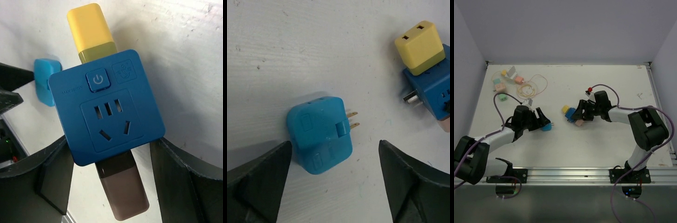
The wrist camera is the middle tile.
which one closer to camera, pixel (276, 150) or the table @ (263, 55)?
The nearer one is pixel (276, 150).
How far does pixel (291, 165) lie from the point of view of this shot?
16.7 cm or so.
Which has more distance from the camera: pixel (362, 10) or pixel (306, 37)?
Pixel (362, 10) sits farther back.
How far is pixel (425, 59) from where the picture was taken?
It's about 20.5 cm away.
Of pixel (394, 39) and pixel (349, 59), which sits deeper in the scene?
Pixel (394, 39) lies farther out.
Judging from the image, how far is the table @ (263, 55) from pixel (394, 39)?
They're about 16.0 cm apart.
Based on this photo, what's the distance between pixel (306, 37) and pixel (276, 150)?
Somewhere around 10.0 cm.
